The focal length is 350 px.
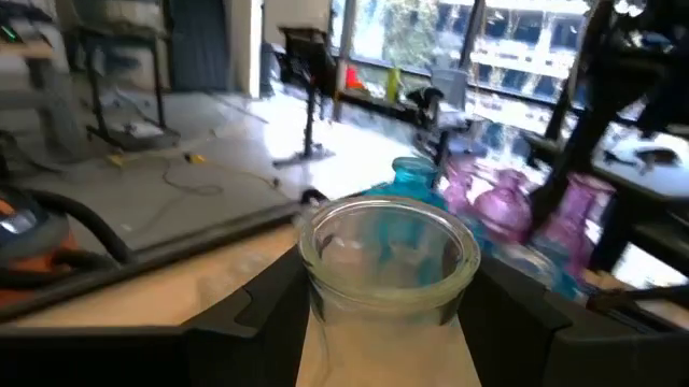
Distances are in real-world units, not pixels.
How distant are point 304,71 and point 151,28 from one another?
1347 mm

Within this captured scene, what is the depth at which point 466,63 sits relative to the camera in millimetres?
3214

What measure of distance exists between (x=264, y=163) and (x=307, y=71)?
3.337ft

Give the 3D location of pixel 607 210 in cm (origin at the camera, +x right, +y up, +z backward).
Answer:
(63.5, -3.2, -84.2)

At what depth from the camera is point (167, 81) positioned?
14.310ft

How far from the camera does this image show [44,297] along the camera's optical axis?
451mm

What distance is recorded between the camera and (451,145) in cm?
239.0

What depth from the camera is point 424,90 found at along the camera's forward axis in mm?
2433

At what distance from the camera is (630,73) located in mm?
441

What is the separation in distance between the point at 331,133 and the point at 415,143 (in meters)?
1.021

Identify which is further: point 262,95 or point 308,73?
point 262,95

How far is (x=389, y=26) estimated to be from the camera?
3.567 meters

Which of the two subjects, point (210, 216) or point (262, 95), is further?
point (262, 95)

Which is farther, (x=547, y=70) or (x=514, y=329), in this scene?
(x=547, y=70)

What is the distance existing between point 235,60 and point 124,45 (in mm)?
2128

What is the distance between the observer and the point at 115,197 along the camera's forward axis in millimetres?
2351

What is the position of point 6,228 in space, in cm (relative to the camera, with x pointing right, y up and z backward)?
(-112.1, -10.3, -113.5)

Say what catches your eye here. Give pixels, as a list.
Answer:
- clear round vase (390, 264)
